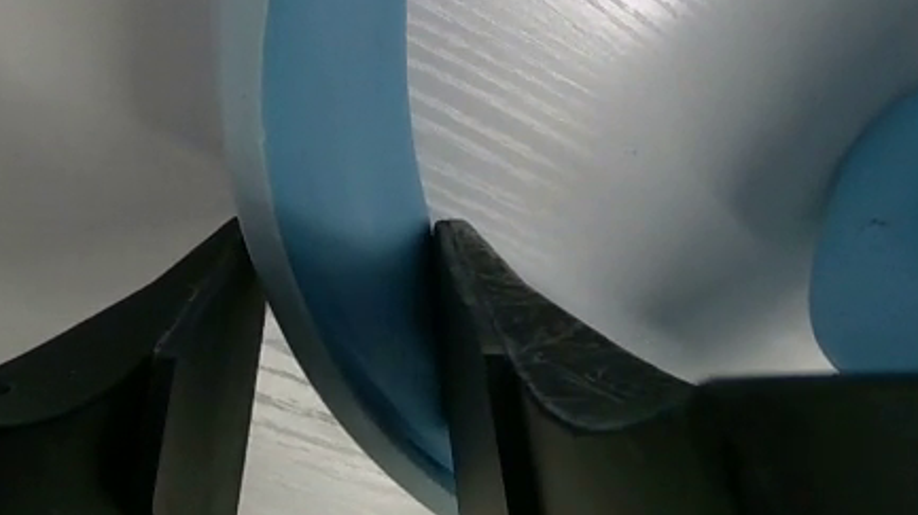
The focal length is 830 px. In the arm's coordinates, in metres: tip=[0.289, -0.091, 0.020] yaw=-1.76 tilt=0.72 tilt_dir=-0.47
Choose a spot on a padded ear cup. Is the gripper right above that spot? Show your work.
Padded ear cup: at (904, 302)
Where the gripper would land: (346, 233)
Error right in the image ≈ 0.095 m
Error up in the image ≈ -0.012 m
Image right, in the arm's axes = (cos(yaw), sin(yaw)) = (cos(-1.76), sin(-1.76)) = (-0.188, -0.982)
Image up, in the arm's axes = (-sin(yaw), cos(yaw)) = (0.982, -0.188)
Move = error right · image right + error up · image up = 0.095 · (-0.188, -0.982) + (-0.012) · (0.982, -0.188) = (-0.030, -0.091) m
New position = tip + move = (0.289, -0.091) + (-0.030, -0.091) = (0.259, -0.182) m
Distance to move = √((-0.030)² + (-0.091)²) = 0.096 m
Lined up (within 0.02 m)? 0.096 ≥ 0.02, so no
